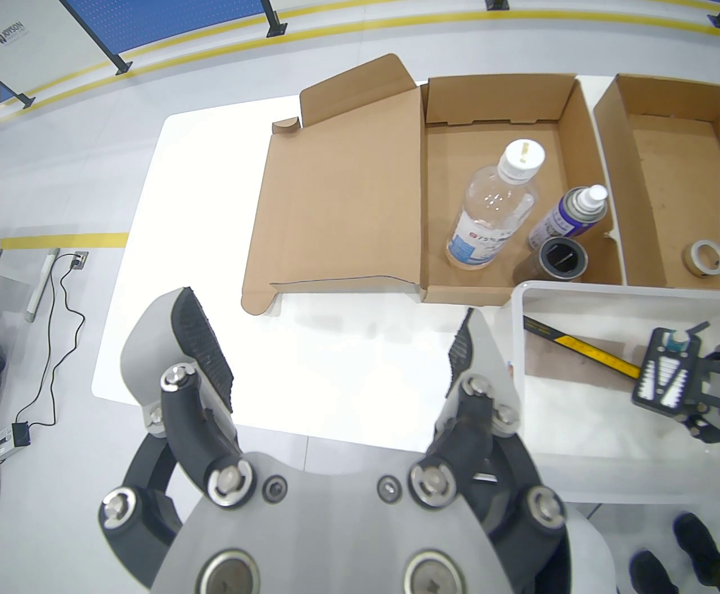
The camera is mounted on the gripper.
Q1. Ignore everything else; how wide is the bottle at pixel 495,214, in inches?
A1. Best guess: 2.5 inches.

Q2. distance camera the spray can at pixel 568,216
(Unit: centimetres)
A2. 27.7 centimetres.

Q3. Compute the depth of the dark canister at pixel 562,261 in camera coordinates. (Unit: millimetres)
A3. 295 millimetres, roughly.

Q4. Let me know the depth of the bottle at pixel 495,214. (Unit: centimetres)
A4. 24.6 centimetres.

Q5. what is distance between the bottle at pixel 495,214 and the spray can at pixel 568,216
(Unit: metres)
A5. 0.106 metres or so.

